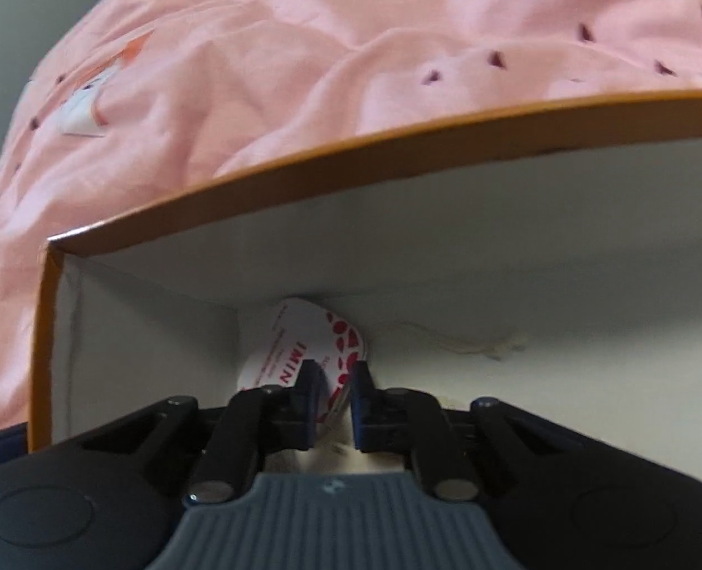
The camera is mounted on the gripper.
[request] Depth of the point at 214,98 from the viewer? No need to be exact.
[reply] I'd estimate 9in.
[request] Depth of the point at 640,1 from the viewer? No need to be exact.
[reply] I'd estimate 7in.
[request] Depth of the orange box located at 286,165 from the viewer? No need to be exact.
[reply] I'd estimate 3in.
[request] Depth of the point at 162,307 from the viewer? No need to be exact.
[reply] I'd estimate 6in.
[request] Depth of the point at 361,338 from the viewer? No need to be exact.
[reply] I'd estimate 7in.
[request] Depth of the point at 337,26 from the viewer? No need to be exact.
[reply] I'd estimate 10in.
